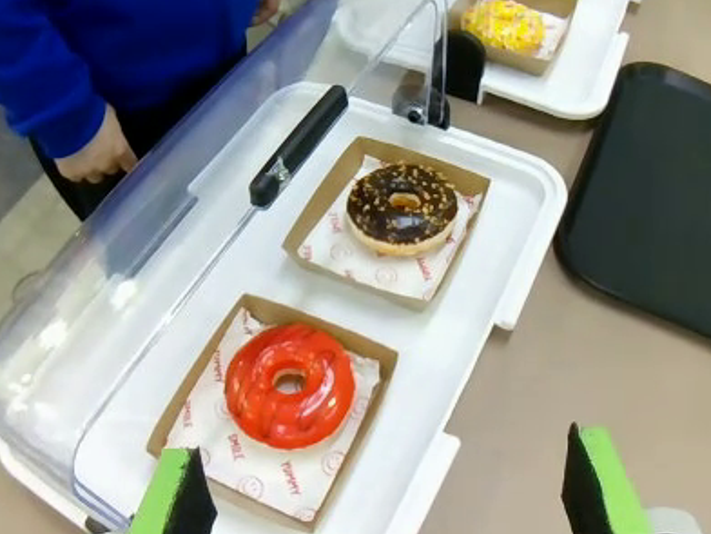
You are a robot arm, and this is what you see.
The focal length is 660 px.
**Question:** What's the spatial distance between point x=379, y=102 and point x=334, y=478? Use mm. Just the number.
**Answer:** 360

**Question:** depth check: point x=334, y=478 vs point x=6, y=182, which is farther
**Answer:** point x=6, y=182

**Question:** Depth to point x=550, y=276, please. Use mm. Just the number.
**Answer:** 539

